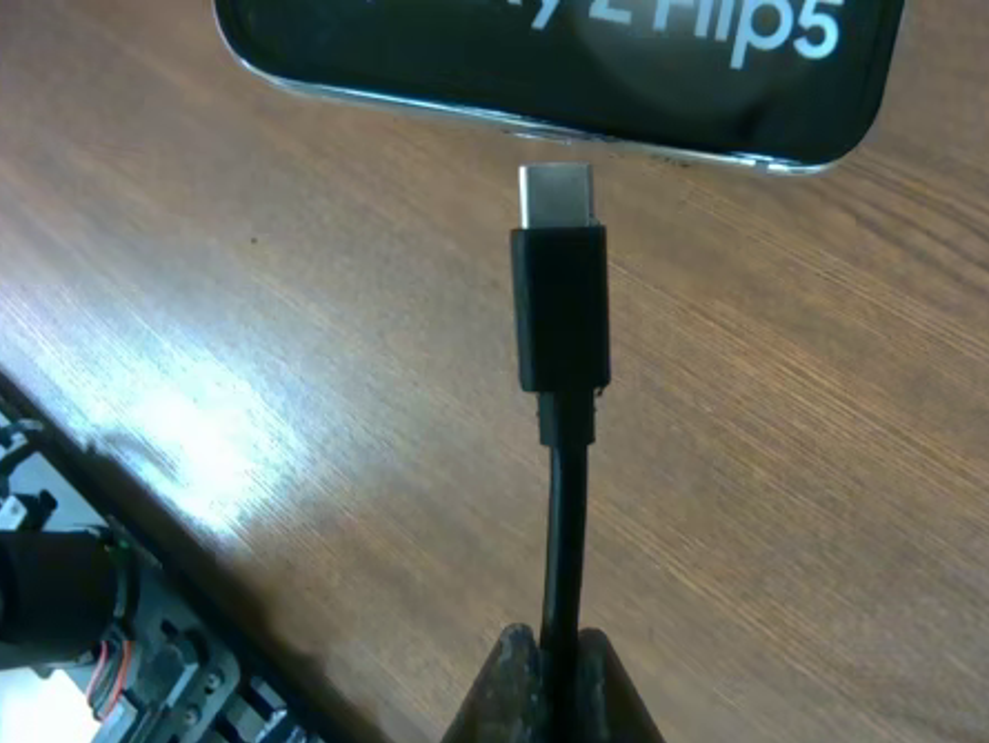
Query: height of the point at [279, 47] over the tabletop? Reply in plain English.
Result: It's 27 cm up.
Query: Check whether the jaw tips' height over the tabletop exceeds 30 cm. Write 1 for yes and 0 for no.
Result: 0
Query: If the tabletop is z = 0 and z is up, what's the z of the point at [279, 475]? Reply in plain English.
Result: Its height is 0 cm.
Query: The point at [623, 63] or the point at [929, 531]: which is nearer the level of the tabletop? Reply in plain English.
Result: The point at [929, 531] is lower.
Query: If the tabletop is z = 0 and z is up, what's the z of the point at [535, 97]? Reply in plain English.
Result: It's 26 cm up.
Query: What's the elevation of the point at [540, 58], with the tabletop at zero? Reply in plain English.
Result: It's 26 cm up.
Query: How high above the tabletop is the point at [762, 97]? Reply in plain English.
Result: Its height is 26 cm.
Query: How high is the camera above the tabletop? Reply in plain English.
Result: It's 32 cm up.
